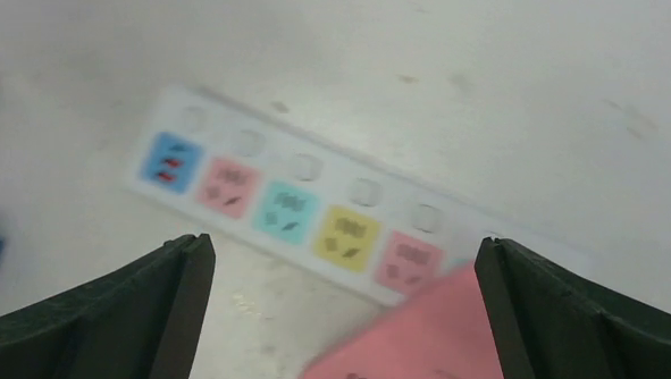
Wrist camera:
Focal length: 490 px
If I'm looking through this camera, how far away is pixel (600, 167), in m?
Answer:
It's roughly 0.323 m from the lens.
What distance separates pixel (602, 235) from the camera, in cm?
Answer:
31.7 cm or so.
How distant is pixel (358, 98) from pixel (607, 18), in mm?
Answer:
Roughly 184 mm.
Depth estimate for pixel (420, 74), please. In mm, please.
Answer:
347 mm from the camera.
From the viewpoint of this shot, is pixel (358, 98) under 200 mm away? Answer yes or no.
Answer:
No
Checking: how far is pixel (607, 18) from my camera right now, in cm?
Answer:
33.5 cm, roughly.
